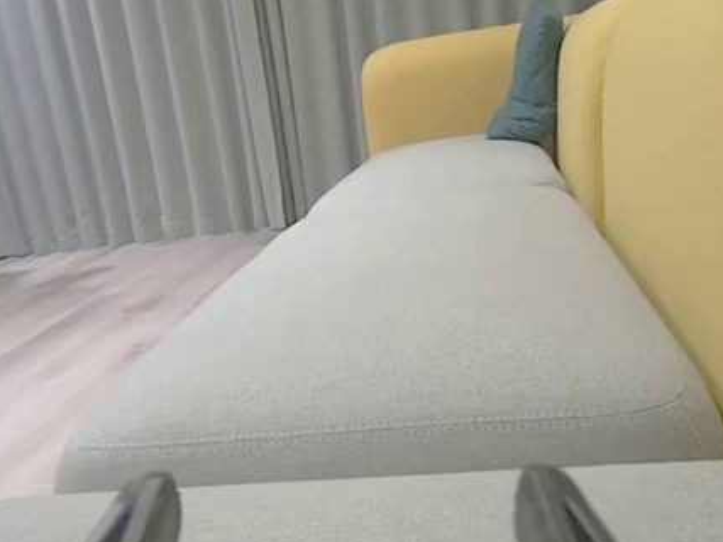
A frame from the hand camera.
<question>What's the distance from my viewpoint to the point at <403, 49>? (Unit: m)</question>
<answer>It's roughly 2.944 m from the lens.</answer>
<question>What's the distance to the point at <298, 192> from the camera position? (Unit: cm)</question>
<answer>Approximately 397.2 cm.</answer>
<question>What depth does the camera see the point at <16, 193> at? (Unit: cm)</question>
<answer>Estimated at 416.4 cm.</answer>
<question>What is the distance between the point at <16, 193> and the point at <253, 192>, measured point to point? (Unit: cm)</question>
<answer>Just about 120.2 cm.</answer>
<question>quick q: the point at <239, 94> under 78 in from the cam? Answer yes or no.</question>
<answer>no</answer>
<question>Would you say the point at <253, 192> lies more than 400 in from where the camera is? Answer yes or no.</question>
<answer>no</answer>
